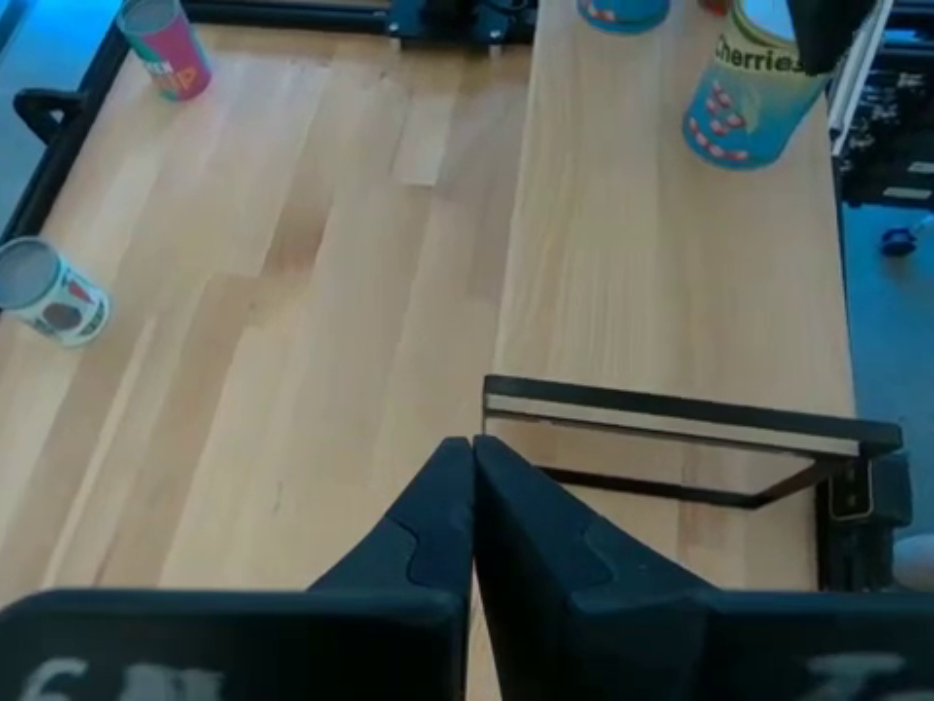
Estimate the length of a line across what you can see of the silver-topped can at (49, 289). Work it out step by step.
Real size ≈ 6.1 cm
Opposite edges: (27, 322), (68, 261)
Size in pixels = √((68 - 27)² + (322 - 261)²) = 73 px
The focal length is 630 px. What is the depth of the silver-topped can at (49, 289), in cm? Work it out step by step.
Depth = focal length · real size / size in pixels = 630 · 6.1 / 73 = 52.6 cm
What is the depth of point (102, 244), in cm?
61.8
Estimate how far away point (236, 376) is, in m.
0.55
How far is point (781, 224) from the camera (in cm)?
38.8
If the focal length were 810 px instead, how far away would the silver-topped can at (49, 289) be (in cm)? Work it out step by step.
Depth = focal length · real size / size in pixels = 810 · 6.1 / 73 = 67.7 cm
